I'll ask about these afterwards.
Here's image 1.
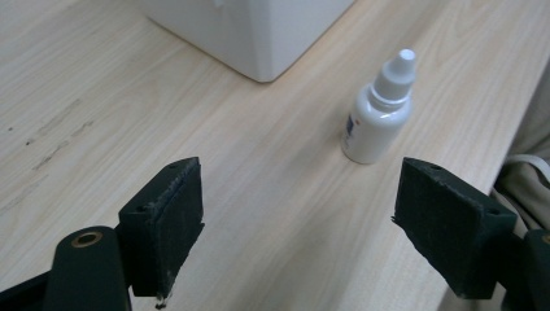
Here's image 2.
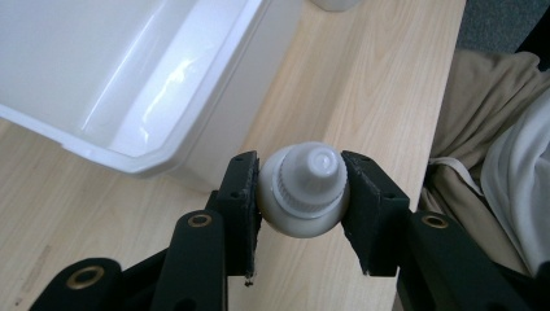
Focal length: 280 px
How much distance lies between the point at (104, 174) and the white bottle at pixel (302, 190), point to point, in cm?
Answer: 24.8
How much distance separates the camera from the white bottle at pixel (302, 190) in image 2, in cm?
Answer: 7.9
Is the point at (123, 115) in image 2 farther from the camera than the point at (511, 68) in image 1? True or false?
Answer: true
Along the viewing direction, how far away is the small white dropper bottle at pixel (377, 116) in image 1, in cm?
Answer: 14.8
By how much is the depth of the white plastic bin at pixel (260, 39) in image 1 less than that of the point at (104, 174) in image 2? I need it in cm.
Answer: 8.5
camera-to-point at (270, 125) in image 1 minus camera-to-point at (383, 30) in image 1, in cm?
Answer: -3.6
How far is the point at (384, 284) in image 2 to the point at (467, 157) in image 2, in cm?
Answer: 21.8
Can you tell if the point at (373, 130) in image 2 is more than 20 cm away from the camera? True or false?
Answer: true
